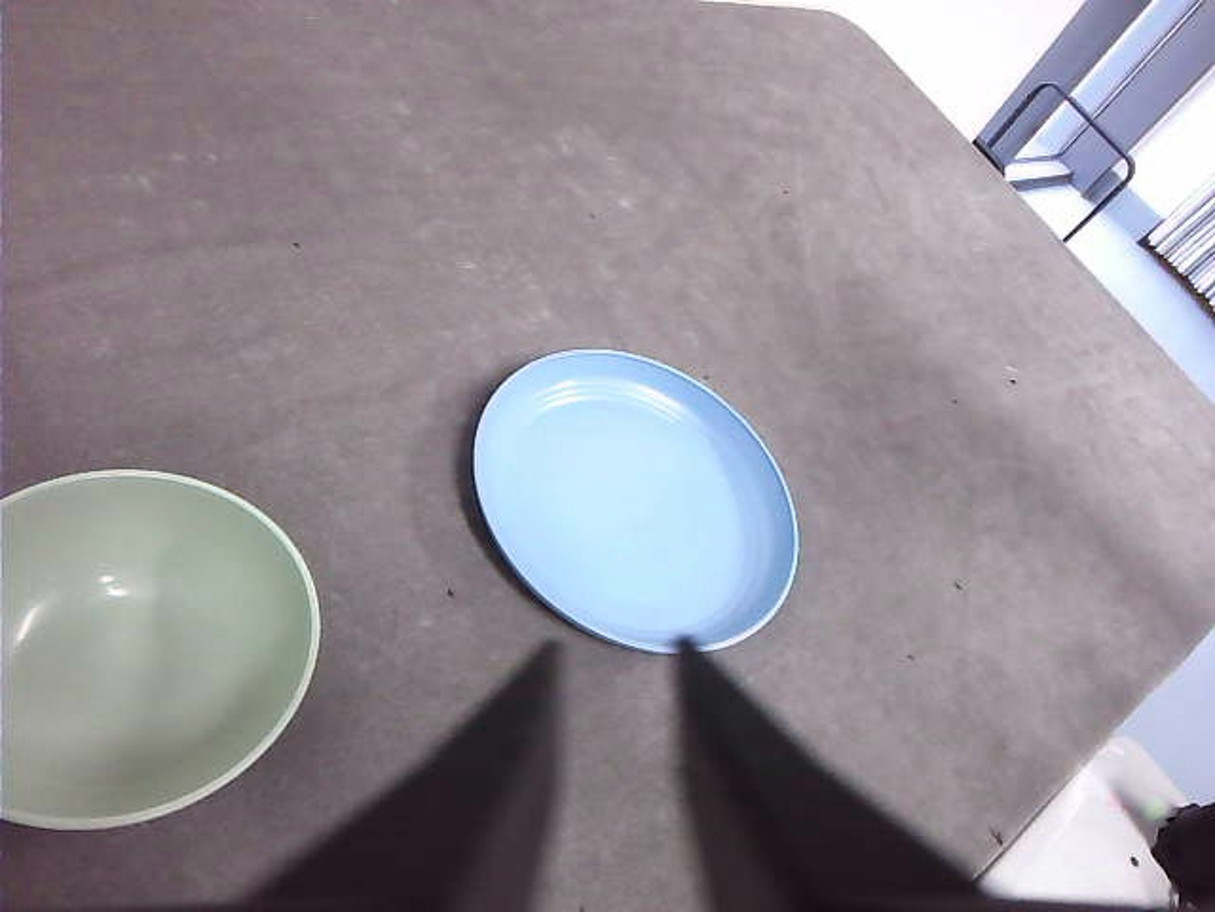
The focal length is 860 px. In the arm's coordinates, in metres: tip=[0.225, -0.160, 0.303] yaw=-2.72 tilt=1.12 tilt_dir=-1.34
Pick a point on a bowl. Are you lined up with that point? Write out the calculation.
Bowl: at (137, 645)
Where the gripper would land if lowered vertically: below the image
Error right in the image ≈ -0.116 m
Error up in the image ≈ 0.124 m
Image right, in the arm's axes = (cos(yaw), sin(yaw)) = (cos(-2.72), sin(-2.72)) = (-0.912, -0.409)
Image up, in the arm's axes = (-sin(yaw), cos(yaw)) = (0.409, -0.912)
Move = error right * image right + error up * image up = -0.116 * (-0.912, -0.409) + 0.124 * (0.409, -0.912) = (0.157, -0.066) m
New position = tip + move = (0.225, -0.160) + (0.157, -0.066) = (0.382, -0.226) m
Distance to move = sqrt(0.157^2 + (-0.066)^2) = 0.170 m
Lined up (within 0.02 m)? 0.170 >= 0.02, so no
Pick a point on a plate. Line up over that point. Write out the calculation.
Plate: at (633, 496)
Where the gripper would land if lowered vertically: below the image
Error right in the image ≈ 0.106 m
Error up in the image ≈ 0.257 m
Image right, in the arm's axes = (cos(yaw), sin(yaw)) = (cos(-2.72), sin(-2.72)) = (-0.912, -0.409)
Image up, in the arm's axes = (-sin(yaw), cos(yaw)) = (0.409, -0.912)
Move = error right * image right + error up * image up = 0.106 * (-0.912, -0.409) + 0.257 * (0.409, -0.912) = (0.008, -0.278) m
New position = tip + move = (0.225, -0.160) + (0.008, -0.278) = (0.233, -0.438) m
Distance to move = sqrt(0.008^2 + (-0.278)^2) = 0.278 m
Lined up to begin with (within 0.02 m)? 0.278 >= 0.02, so no
